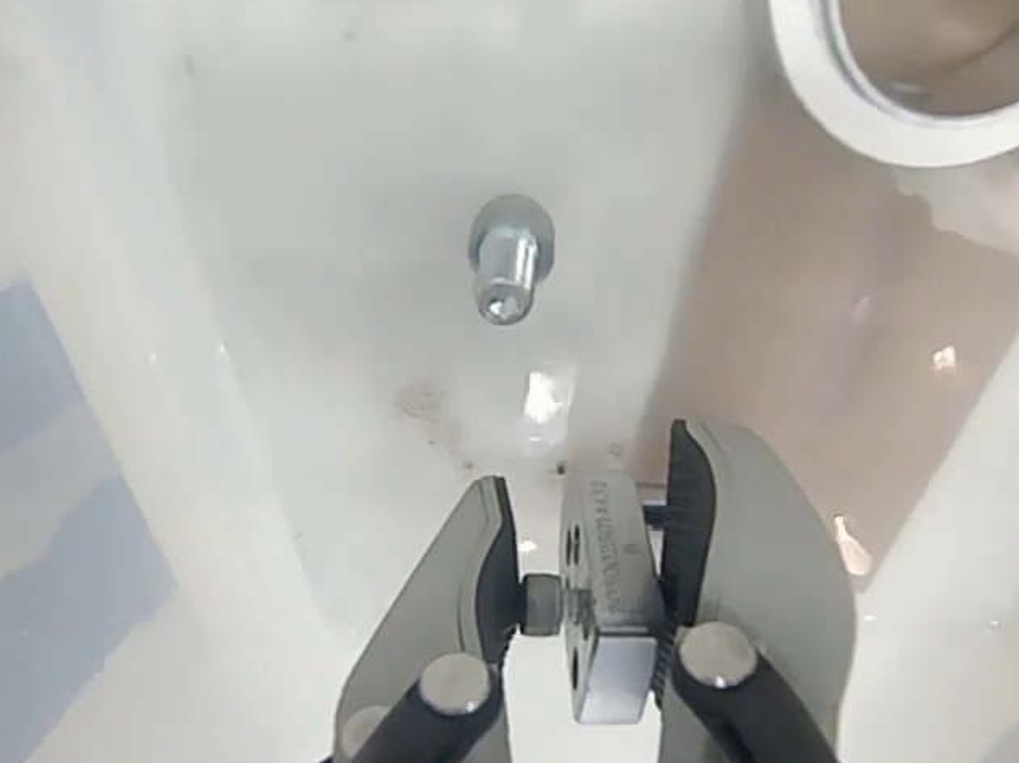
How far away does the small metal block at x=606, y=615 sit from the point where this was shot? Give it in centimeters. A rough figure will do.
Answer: Around 11cm
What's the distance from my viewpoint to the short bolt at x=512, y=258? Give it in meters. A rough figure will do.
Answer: Around 0.11m
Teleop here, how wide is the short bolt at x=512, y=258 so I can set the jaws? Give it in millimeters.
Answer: Around 13mm
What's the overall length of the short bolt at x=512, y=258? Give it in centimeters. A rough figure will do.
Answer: Around 2cm
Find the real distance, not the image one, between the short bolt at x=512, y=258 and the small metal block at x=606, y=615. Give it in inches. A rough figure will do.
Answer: Around 2in
